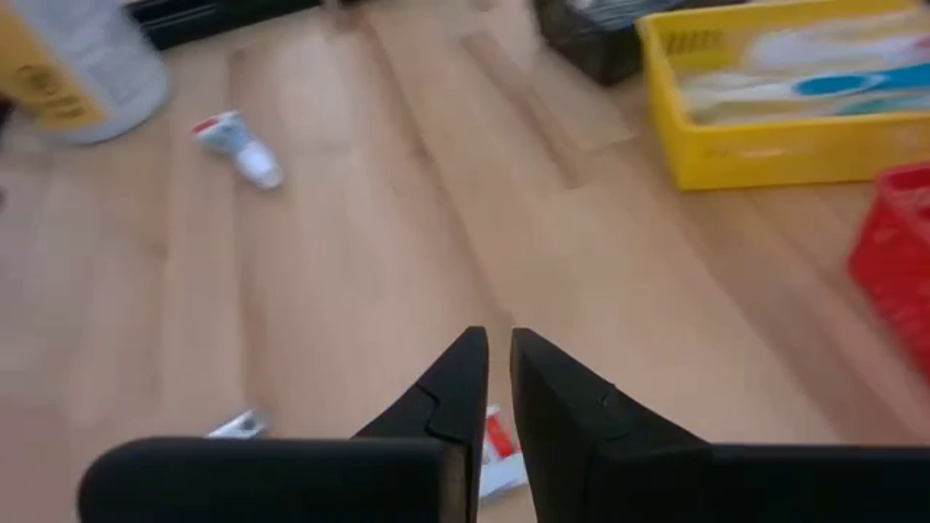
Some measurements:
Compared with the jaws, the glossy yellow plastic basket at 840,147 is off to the right.
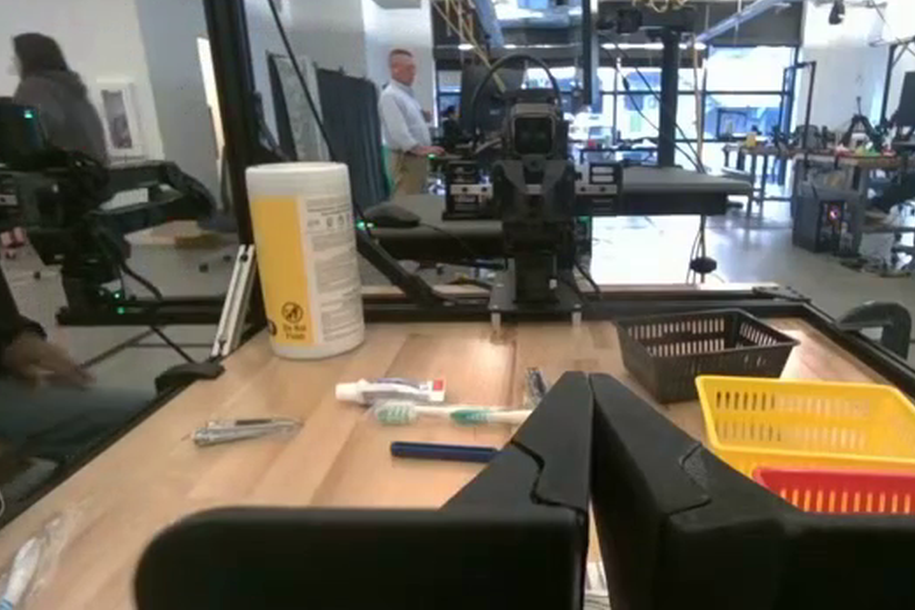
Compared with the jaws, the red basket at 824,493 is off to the right.
